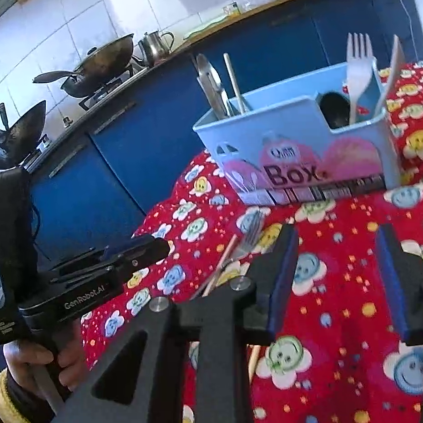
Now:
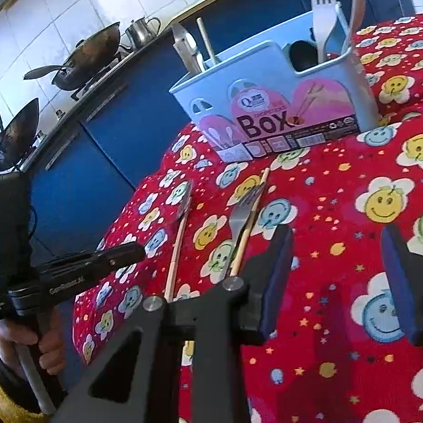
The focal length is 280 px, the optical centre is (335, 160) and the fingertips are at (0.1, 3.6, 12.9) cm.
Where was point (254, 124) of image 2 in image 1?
[281, 174]
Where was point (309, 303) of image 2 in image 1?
[342, 358]
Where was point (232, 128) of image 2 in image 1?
[257, 174]
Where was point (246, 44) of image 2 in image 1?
[277, 92]
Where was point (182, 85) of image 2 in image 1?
[208, 126]
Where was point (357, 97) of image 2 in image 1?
[387, 157]
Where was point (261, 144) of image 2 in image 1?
[285, 192]
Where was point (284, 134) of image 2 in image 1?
[311, 186]
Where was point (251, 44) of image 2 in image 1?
[285, 95]
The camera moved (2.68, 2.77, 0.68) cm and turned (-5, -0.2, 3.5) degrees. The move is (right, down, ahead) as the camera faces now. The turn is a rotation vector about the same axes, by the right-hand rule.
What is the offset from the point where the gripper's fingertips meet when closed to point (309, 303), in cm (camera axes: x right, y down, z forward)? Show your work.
Match in image 1: (342, 358)
Lens distortion: too large to triangulate
Depth ~ 14.3 cm
Right of the camera ~ -1.5 cm
Down from the camera ~ 8.1 cm
Offset = (right, down, depth) - fingertips = (-1.5, 8.1, 14.3) - (0.1, 3.6, 12.9) = (-1.6, 4.5, 1.4) cm
Would closing now pinch that exact spot? no
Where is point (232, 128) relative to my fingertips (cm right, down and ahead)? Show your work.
Match in image 1: (257, 174)
Lens distortion: too large to triangulate
Depth ~ 26.5 cm
Right of the camera ~ -10.4 cm
Down from the camera ~ -3.2 cm
Offset = (right, down, depth) - fingertips = (-10.4, -3.2, 26.5) - (0.1, 3.6, 12.9) = (-10.5, -6.8, 13.6) cm
Would closing now pinch that exact spot? no
